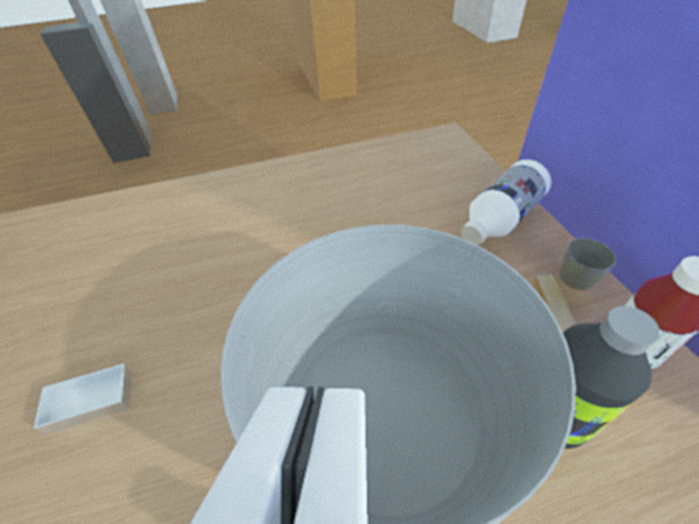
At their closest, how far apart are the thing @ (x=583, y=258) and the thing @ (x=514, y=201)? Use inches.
2.6
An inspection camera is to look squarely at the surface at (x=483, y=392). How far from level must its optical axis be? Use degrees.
30
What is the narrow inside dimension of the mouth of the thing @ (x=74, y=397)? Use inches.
1.6
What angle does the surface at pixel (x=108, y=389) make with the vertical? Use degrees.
90
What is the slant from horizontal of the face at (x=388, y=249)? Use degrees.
87
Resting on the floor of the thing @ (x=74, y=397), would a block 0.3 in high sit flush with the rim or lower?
yep
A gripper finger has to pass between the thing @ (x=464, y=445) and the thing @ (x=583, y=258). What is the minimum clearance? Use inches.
6.1
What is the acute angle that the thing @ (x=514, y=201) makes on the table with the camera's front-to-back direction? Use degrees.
46
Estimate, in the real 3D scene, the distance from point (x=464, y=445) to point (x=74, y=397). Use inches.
15.4
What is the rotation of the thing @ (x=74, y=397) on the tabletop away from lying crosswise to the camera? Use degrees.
18
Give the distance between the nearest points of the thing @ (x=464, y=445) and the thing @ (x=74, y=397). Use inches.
6.0
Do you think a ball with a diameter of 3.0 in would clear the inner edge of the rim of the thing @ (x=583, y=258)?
nope
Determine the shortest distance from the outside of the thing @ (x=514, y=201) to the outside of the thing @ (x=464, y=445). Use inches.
5.1
